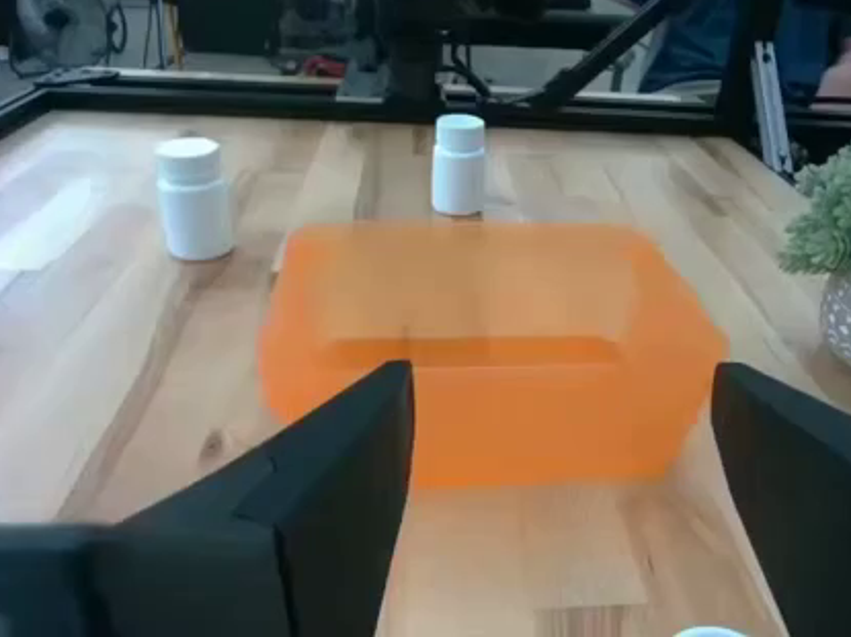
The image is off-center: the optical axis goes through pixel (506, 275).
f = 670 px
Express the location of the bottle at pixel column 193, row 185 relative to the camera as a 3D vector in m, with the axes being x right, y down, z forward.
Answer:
-0.194, -0.056, 0.411
